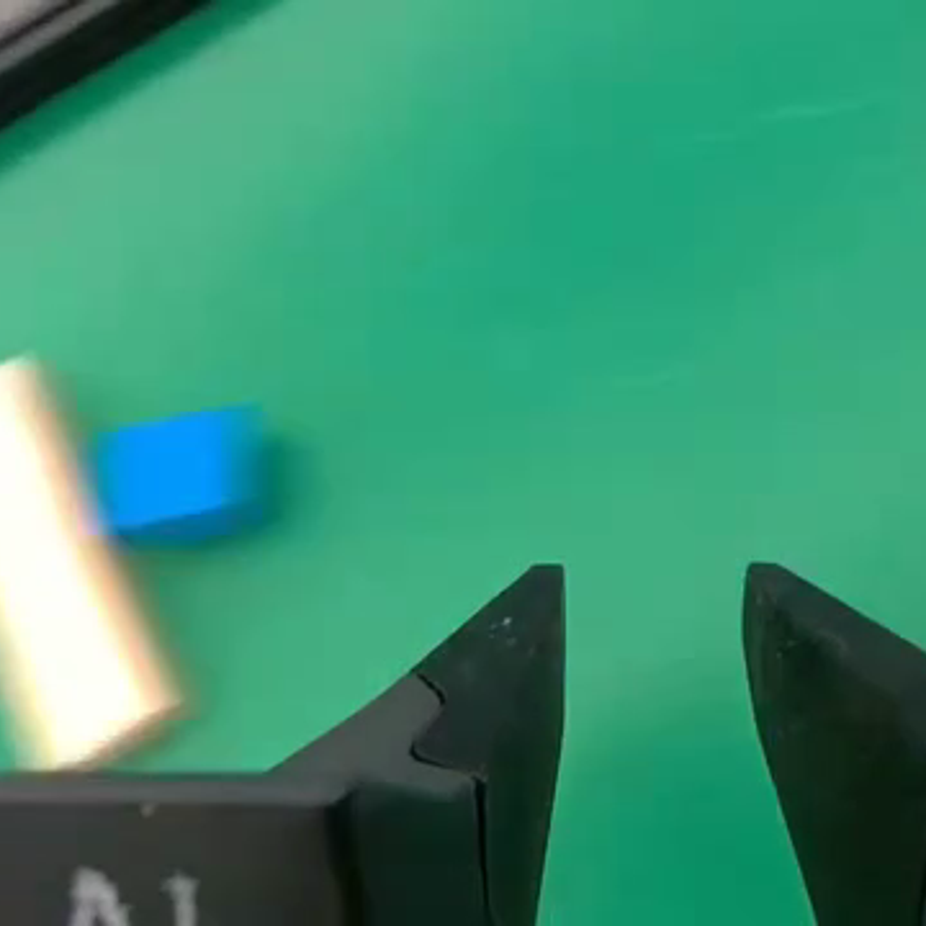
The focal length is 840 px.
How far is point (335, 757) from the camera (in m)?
0.06
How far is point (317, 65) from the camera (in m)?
0.29
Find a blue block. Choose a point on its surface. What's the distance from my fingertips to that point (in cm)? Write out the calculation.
Where the fingertips would meet: at (655, 616), depth: about 11.0 cm
Blue block: at (178, 479), depth: about 22.3 cm
Forward = object depth - fingertip depth = 22.3 - 11.0 = 11.3 cm
Right of the fingertips: about -11.7 cm
Down from the fingertips: about -1.7 cm
Total distance = sqrt(forward^2 + right^2 + down^2) = sqrt(11.3^2 + (-11.7)^2 + (-1.7)^2) = 16.4 cm
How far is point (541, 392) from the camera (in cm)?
24.7
